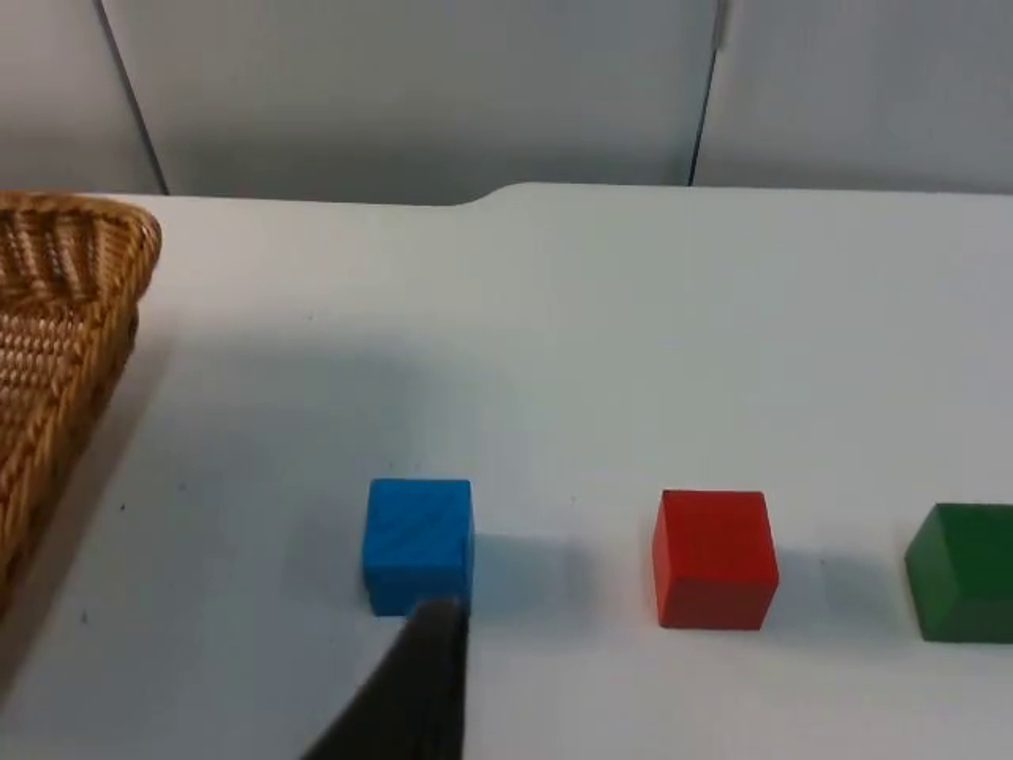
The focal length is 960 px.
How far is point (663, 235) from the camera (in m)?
0.64
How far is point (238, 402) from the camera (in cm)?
54.2
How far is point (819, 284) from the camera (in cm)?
60.6
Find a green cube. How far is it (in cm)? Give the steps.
Position in the image: (971, 570)
Edges: (958, 504), (958, 642)
Apparent size = 642 - 504 = 138 px
True size ~ 6.3 cm
Depth = focal length * true size / apparent size = 960 * 6.3 / 138 = 43.8 cm
